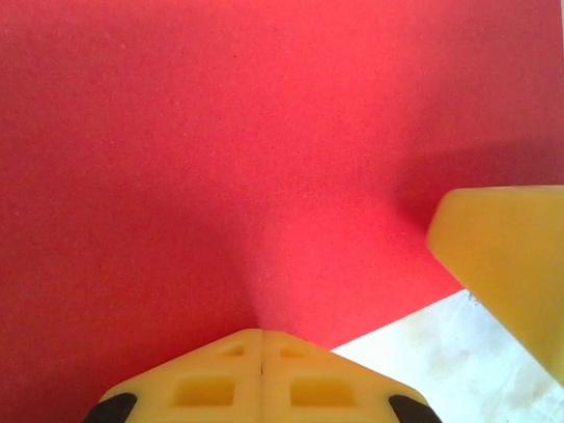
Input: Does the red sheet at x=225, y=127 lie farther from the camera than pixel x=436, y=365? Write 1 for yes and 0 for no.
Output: 0
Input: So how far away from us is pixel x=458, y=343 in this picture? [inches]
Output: 5.3
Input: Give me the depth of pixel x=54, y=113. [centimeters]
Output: 6.8
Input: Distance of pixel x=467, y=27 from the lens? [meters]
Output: 0.113
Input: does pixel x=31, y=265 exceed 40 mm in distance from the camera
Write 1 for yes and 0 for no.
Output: 1
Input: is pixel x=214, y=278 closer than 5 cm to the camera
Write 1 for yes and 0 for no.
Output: 0
